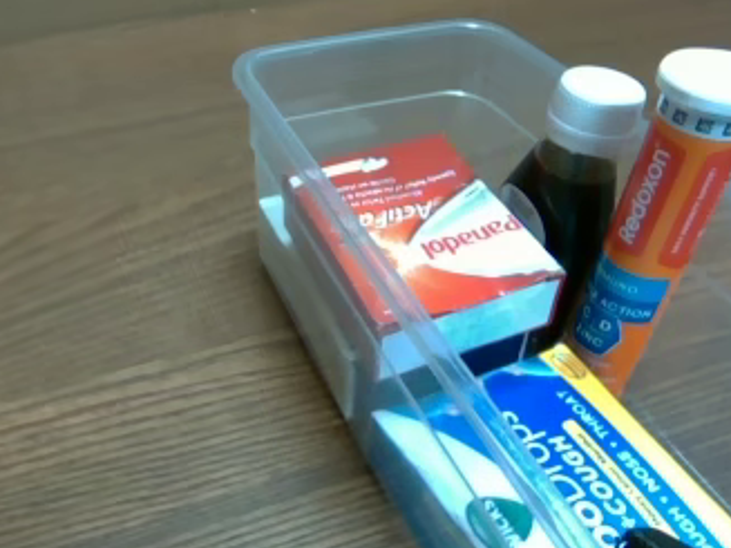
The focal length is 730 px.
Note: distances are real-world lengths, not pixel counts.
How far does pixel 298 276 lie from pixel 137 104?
0.773ft

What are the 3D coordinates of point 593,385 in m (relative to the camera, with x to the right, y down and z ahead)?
(0.079, 0.040, 0.268)

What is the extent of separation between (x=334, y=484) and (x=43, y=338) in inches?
5.68

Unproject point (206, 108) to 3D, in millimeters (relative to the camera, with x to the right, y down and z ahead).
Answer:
(-105, -108, 470)

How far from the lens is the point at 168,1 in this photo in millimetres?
577

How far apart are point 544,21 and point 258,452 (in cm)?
48.1

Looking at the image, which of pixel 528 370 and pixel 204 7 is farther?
pixel 204 7

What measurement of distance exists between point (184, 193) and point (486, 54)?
0.17m

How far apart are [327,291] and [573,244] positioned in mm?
94

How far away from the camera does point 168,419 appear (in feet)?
0.92

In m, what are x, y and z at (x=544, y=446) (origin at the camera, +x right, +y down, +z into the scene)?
(0.057, 0.056, 0.243)

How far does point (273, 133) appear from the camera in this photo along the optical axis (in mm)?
267

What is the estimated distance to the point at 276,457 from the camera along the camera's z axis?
0.27m

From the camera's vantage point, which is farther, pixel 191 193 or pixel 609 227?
pixel 191 193

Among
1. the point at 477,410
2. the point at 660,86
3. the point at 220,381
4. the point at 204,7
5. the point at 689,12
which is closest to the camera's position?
the point at 477,410

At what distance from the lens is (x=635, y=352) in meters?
0.28

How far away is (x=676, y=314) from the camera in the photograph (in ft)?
0.95

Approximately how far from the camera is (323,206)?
25.1 centimetres

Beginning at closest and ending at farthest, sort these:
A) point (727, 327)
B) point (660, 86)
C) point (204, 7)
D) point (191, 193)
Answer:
point (660, 86) → point (727, 327) → point (191, 193) → point (204, 7)

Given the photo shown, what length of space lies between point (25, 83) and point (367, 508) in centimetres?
38.7

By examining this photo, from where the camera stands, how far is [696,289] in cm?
27.8

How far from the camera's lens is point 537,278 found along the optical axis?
255mm

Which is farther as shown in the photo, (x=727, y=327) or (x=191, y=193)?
(x=191, y=193)
